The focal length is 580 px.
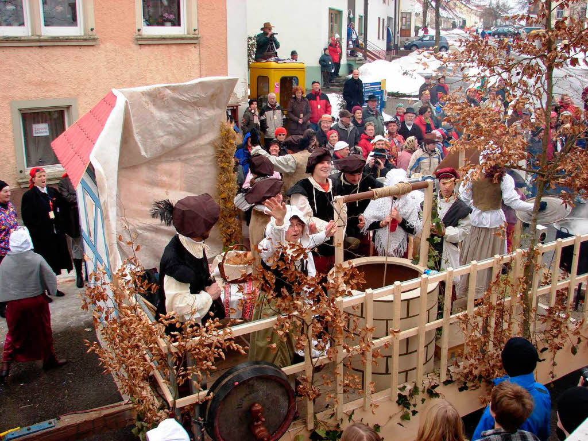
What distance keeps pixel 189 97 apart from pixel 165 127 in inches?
16.8

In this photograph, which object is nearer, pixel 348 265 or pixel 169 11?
pixel 348 265

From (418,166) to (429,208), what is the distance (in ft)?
14.2

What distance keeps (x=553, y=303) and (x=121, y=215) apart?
13.7 ft

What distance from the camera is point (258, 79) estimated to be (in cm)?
1609

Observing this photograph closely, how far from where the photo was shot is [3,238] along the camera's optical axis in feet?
22.3

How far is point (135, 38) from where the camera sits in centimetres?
1102

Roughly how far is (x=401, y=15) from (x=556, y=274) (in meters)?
41.3

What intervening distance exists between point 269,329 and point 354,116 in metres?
8.68

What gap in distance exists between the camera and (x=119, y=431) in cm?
506

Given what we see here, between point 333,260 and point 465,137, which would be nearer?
point 465,137

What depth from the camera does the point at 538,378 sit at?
535 centimetres

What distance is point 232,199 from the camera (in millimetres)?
6750

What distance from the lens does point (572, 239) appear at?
16.8 ft

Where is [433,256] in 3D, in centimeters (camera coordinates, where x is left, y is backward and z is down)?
(-139, -580, 36)

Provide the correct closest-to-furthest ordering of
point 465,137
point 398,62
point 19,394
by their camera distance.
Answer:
point 465,137
point 19,394
point 398,62

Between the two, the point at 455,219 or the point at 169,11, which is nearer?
the point at 455,219

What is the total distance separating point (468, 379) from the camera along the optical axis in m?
4.77

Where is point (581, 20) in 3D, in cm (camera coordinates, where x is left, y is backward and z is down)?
(-205, -416, -143)

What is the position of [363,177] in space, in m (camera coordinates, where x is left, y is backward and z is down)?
(-0.71, -5.98, -0.44)

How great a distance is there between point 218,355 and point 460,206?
3.41 m

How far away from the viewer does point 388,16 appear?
120 ft

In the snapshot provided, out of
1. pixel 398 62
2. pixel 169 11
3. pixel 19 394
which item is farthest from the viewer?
pixel 398 62
